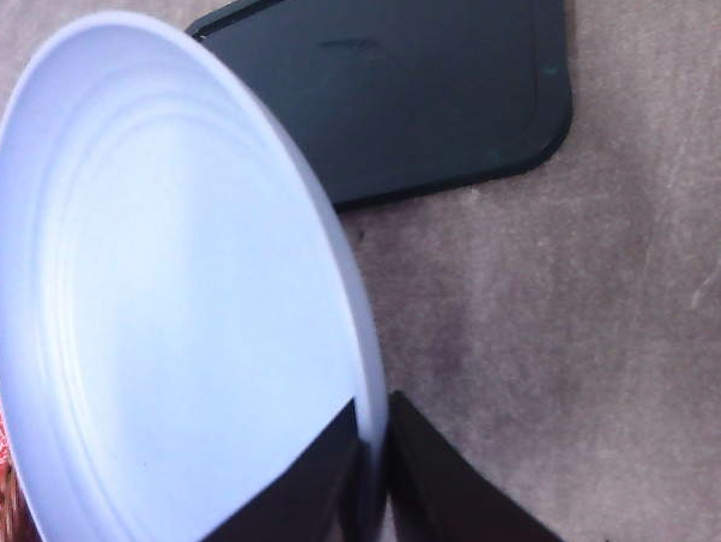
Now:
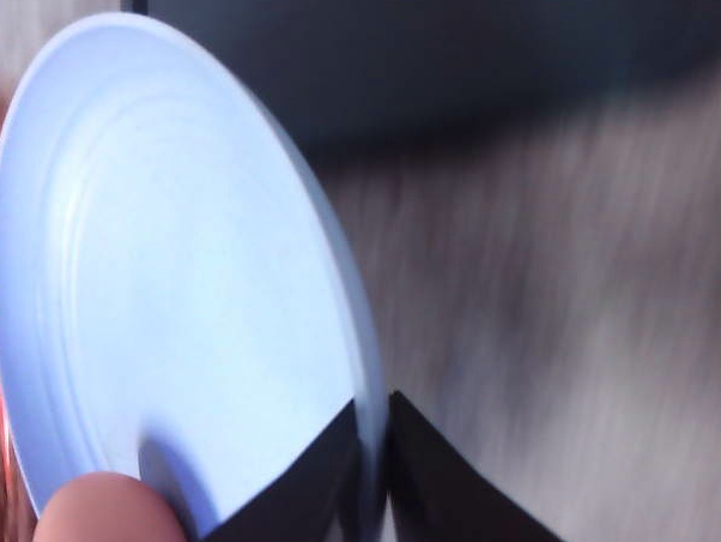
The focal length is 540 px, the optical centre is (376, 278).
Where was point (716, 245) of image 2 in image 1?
[562, 243]
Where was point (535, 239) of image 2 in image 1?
[458, 251]
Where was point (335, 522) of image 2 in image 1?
on the gripper
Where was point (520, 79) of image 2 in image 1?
[448, 155]
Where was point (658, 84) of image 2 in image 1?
[524, 154]
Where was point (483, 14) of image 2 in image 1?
[426, 121]
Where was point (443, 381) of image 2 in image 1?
[394, 357]
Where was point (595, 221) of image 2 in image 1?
[494, 236]
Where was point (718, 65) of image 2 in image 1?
[557, 145]
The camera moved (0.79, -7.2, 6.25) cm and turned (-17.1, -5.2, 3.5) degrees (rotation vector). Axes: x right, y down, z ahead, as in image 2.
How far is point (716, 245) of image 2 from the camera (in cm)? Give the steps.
Match in image 1: (562, 243)
Lens distortion: small
With the camera's turn undone = (562, 243) rotated by (17.1, 5.2, -3.5) degrees = (627, 53)
Parallax in y = 53 - 245 = -192 px
Pixels from centre = 53 - 278 = -225 px
Depth = (focal length * move down - pixels from centre * move ahead) / parallax = (540 * (-7.2) - (-225) * 6.25) / (-192) = (-3888 - (-1406.25)) / (-192) = -2481.75 / (-192) = 12.9 cm
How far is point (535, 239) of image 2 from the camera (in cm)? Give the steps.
Match in image 1: (458, 251)
Lens distortion: small
With the camera's turn undone = (458, 251) rotated by (17.1, 5.2, -3.5) degrees = (509, 73)
Parallax in y = 73 - 239 = -166 px
Pixels from centre = 73 - 278 = -205 px
Depth = (focal length * move down - pixels from centre * move ahead) / parallax = (540 * (-7.2) - (-205) * 6.25) / (-166) = (-3888 - (-1281.25)) / (-166) = -2606.75 / (-166) = 15.7 cm
